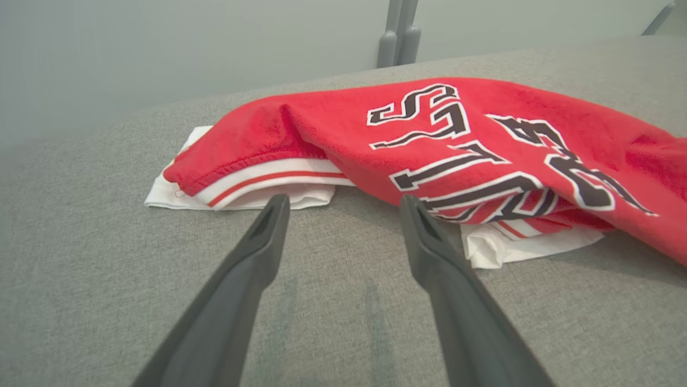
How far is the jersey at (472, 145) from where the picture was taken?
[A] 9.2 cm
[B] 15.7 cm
[B]
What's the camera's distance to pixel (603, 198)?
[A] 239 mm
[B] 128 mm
[B]
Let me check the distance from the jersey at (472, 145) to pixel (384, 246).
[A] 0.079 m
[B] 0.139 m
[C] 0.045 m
[A]
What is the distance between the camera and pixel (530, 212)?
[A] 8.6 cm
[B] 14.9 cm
[B]
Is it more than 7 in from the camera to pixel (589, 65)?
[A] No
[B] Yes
[B]
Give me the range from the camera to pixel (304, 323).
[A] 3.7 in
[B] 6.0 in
[B]
